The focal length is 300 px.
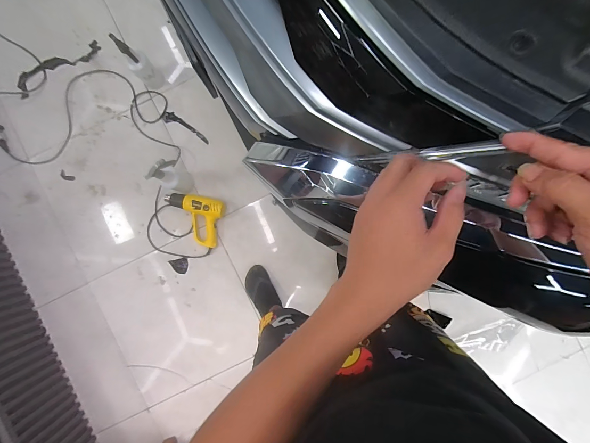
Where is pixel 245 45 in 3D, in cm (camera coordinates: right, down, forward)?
(-6.4, -22.5, 38.2)

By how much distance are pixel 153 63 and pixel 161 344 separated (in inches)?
47.65

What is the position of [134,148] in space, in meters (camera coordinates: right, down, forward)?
(-0.695, -0.315, 1.291)

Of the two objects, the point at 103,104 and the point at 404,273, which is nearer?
the point at 404,273

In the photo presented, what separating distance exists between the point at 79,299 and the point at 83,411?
0.469 meters

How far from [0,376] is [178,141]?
3.480ft

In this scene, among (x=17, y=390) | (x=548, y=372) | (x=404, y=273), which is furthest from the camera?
(x=548, y=372)

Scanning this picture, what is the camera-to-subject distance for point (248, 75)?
392 millimetres

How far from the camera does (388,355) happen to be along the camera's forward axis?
439 millimetres

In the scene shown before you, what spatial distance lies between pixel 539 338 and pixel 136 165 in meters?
1.888

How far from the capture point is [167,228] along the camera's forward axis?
130.0 cm

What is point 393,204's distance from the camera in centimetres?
23.2

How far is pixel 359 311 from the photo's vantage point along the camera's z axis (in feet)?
0.802

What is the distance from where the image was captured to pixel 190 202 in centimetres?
122.0

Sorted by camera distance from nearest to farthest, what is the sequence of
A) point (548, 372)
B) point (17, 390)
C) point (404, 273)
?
point (404, 273), point (17, 390), point (548, 372)

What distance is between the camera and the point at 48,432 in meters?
1.146

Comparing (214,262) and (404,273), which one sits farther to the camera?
(214,262)

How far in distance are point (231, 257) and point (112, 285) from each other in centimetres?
52.5

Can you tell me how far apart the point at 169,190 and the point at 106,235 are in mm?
370

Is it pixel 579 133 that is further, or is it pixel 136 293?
pixel 136 293

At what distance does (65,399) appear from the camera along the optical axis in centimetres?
123.2

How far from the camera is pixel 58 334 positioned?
1.294 meters

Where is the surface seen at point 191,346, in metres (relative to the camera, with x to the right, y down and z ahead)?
(-0.472, 0.572, 1.366)
